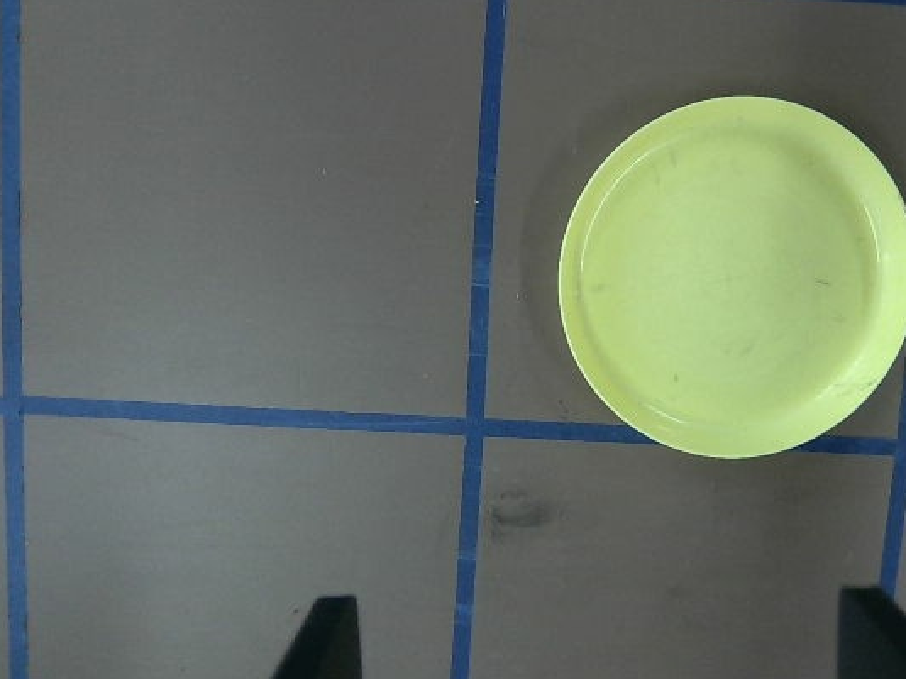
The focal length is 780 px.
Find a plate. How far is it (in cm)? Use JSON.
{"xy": [737, 273], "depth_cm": 41.6}
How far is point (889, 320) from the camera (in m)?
0.413
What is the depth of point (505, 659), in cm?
44.3
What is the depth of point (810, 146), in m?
0.402
